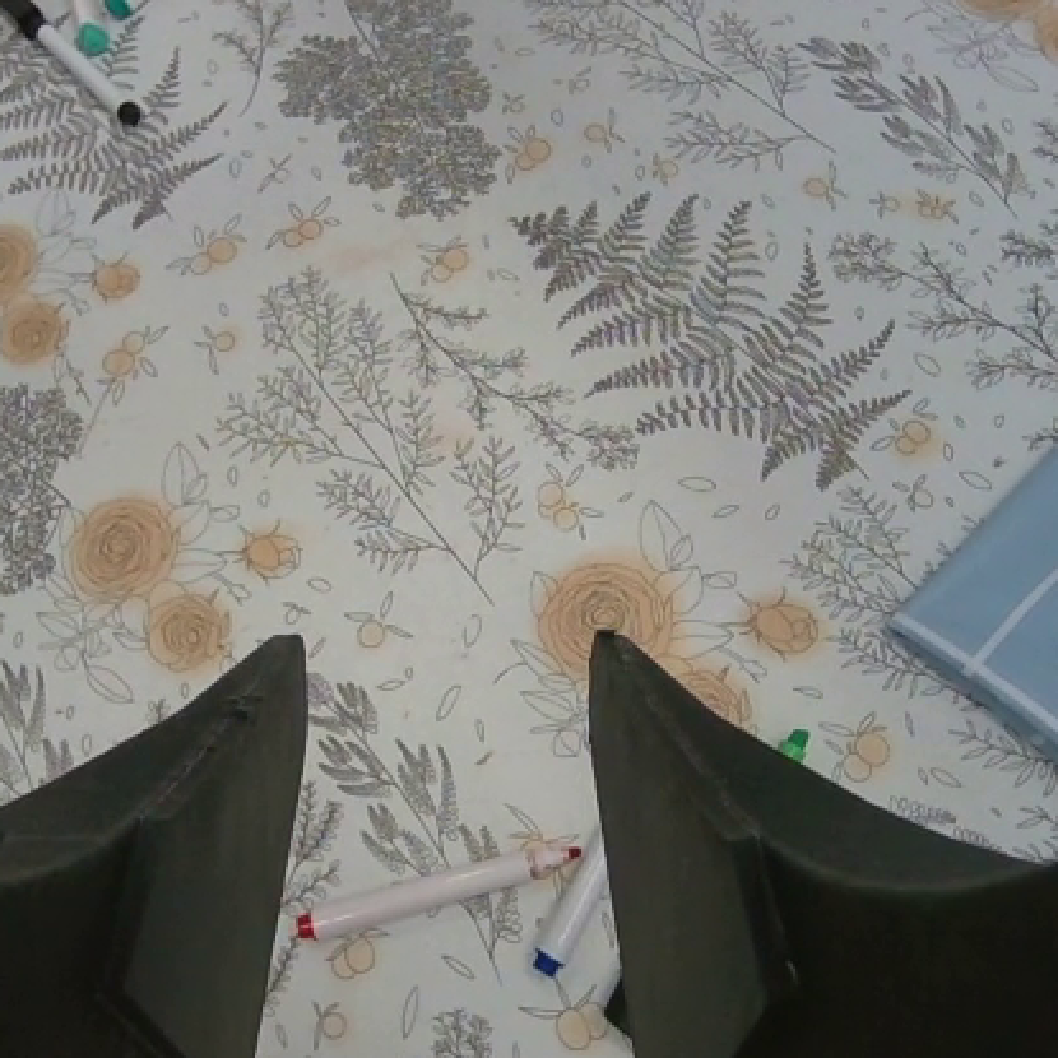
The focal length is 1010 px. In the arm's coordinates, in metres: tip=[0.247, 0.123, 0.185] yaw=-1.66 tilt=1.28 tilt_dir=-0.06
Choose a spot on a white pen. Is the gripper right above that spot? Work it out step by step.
White pen: at (340, 916)
Spot straight below the gripper: (512, 814)
Offset right in the image ≈ -0.052 m
Offset up in the image ≈ -0.030 m
Image right, in the arm's axes = (cos(yaw), sin(yaw)) = (cos(-1.66), sin(-1.66)) = (-0.089, -0.996)
Image up, in the arm's axes = (-sin(yaw), cos(yaw)) = (0.996, -0.089)
Move = offset right × image right + offset up × image up = -0.052 × (-0.089, -0.996) + (-0.030) × (0.996, -0.089) = (-0.025, 0.054) m
Target = tip + move = (0.247, 0.123) + (-0.025, 0.054) = (0.222, 0.177) m
Distance to move = √((-0.025)² + 0.054²) = 0.060 m
Lined up (within 0.02 m)? 0.060 ≥ 0.02, so no
